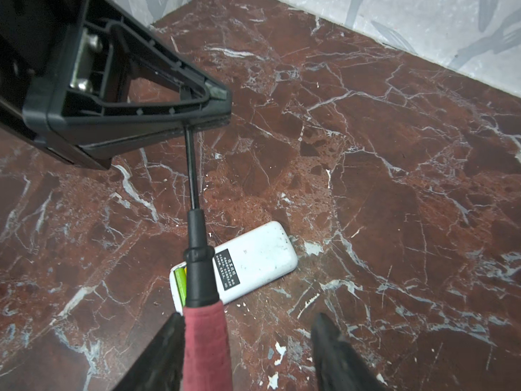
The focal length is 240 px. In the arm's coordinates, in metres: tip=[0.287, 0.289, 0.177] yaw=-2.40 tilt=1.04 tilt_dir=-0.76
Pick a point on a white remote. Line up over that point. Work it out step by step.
White remote: pixel (253, 263)
Where the gripper would land: (262, 339)
Gap right in the image ≈ -0.006 m
Gap up in the image ≈ 0.063 m
Image right, in the arm's axes = (cos(yaw), sin(yaw)) = (cos(-2.40), sin(-2.40)) = (-0.737, -0.675)
Image up, in the arm's axes = (-sin(yaw), cos(yaw)) = (0.675, -0.737)
Move = gap right · image right + gap up · image up = -0.006 · (-0.737, -0.675) + 0.063 · (0.675, -0.737) = (0.047, -0.042) m
Goal = tip + move = (0.287, 0.289) + (0.047, -0.042) = (0.334, 0.247) m
Distance to move = √(0.047² + (-0.042)²) = 0.063 m
Lined up already (within 0.02 m)? 0.063 ≥ 0.02, so no
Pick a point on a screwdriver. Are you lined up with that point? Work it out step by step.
Screwdriver: pixel (196, 237)
Where the gripper would land: (262, 339)
Gap right in the image ≈ -0.022 m
Gap up in the image ≈ 0.034 m
Image right, in the arm's axes = (cos(yaw), sin(yaw)) = (cos(-2.40), sin(-2.40)) = (-0.737, -0.675)
Image up, in the arm's axes = (-sin(yaw), cos(yaw)) = (0.675, -0.737)
Move = gap right · image right + gap up · image up = -0.022 · (-0.737, -0.675) + 0.034 · (0.675, -0.737) = (0.039, -0.010) m
Goal = tip + move = (0.287, 0.289) + (0.039, -0.010) = (0.326, 0.279) m
Distance to move = √(0.039² + (-0.010)²) = 0.040 m
Lined up (within 0.02 m)? 0.040 ≥ 0.02, so no
